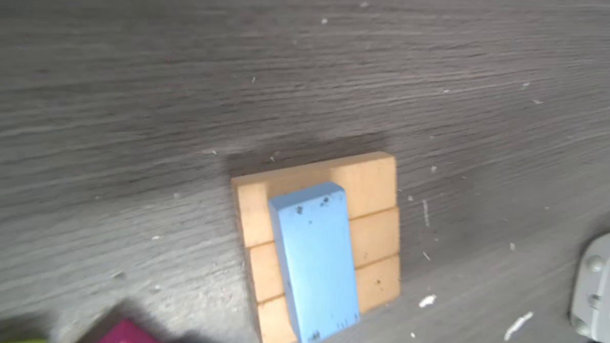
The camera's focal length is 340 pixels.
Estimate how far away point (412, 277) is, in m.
0.207
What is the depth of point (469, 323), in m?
0.246
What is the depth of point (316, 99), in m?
0.154
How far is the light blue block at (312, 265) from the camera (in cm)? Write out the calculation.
Real size ≈ 2.9 cm
Opposite edges: (281, 271), (352, 259)
Size in the image = √((352 - 281)² + (271 - 259)²) = 72 px
Distance = focal length × real size / size in the image = 340 × 2.9 / 72 = 13.7 cm
